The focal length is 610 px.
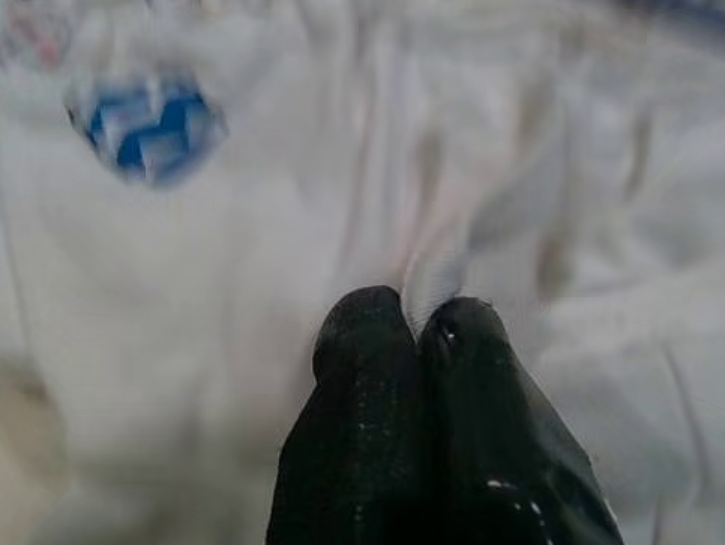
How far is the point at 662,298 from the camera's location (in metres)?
0.114

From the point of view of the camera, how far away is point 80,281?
140 mm

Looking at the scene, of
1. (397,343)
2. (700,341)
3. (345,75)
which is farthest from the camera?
(345,75)

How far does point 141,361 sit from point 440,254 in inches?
2.40

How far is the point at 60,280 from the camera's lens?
14.4 centimetres

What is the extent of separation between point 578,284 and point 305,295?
0.052 metres

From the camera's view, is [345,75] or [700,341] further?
[345,75]

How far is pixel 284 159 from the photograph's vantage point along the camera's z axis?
142 millimetres

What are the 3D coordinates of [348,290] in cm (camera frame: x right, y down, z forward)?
(-0.2, 0.3, 11.3)

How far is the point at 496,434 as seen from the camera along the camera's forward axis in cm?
6.3

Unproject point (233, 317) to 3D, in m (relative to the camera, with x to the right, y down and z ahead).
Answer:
(-0.025, 0.009, 0.118)

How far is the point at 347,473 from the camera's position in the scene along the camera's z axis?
60 millimetres

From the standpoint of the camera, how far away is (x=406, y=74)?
0.146 meters

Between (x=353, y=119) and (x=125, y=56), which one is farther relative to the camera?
(x=125, y=56)

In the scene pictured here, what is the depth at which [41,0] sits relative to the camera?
0.233 m

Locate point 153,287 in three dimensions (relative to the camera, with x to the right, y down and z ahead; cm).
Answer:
(-4.4, 0.3, 13.0)

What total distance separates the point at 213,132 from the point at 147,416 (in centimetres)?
7.7

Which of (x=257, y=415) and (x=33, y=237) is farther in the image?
(x=33, y=237)

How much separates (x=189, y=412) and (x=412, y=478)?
62 mm

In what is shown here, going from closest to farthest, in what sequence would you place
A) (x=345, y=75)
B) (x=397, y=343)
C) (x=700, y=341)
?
(x=397, y=343)
(x=700, y=341)
(x=345, y=75)

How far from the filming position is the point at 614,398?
102 mm

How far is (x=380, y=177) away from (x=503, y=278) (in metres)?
0.033
